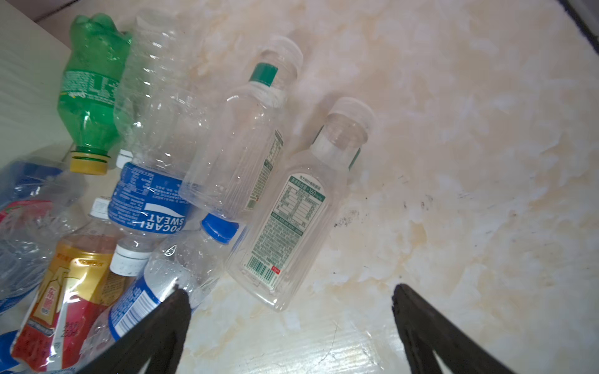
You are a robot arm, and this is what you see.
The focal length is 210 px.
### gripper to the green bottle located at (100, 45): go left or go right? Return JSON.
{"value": "left"}

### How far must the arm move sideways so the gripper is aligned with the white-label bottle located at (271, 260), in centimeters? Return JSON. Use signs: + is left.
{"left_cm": 1.2}

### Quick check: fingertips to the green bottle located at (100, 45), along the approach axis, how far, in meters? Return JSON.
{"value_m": 0.198}

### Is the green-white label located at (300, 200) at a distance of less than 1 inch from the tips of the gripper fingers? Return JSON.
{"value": false}

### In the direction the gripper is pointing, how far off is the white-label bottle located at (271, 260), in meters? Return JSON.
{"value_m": 0.047}

